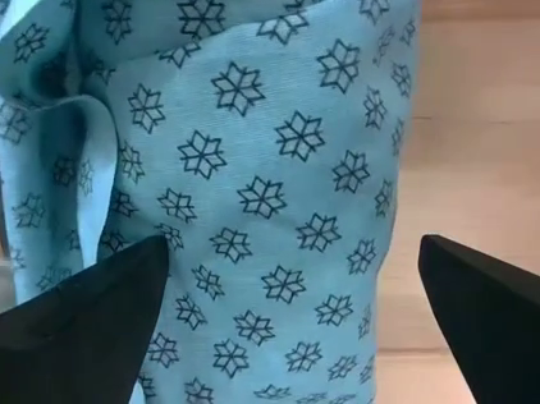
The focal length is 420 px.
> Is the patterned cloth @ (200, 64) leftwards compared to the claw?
yep
